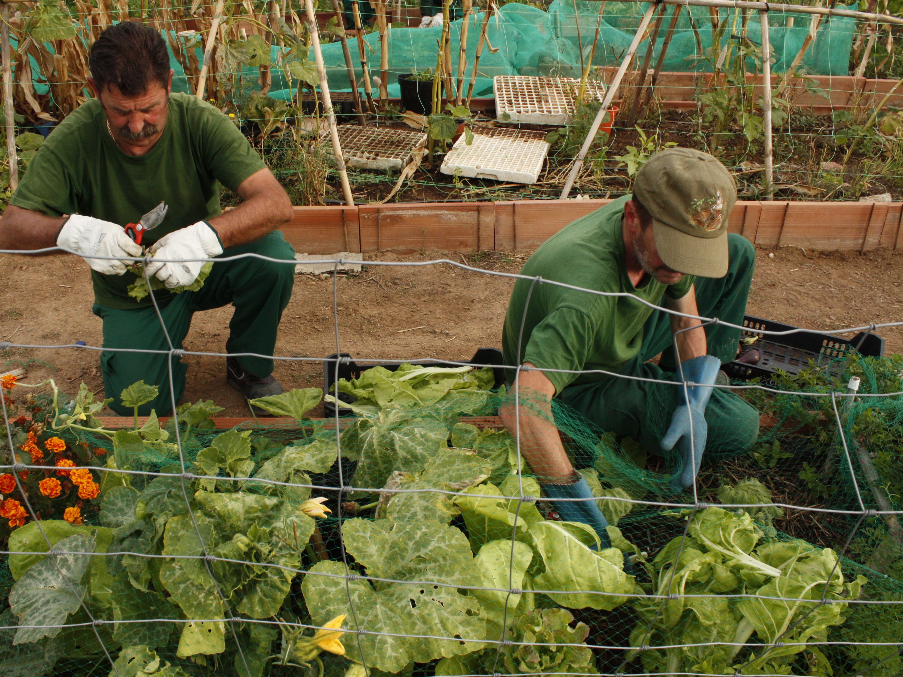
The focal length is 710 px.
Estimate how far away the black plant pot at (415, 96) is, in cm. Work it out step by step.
Endpoints: (413, 75), (413, 111)
True size ≈ 25.7 cm
Size in pixels = 111 − 75 = 36 px
Depth = focal length × true size / size in pixels = 710 × 25.7 / 36 = 506.9 cm
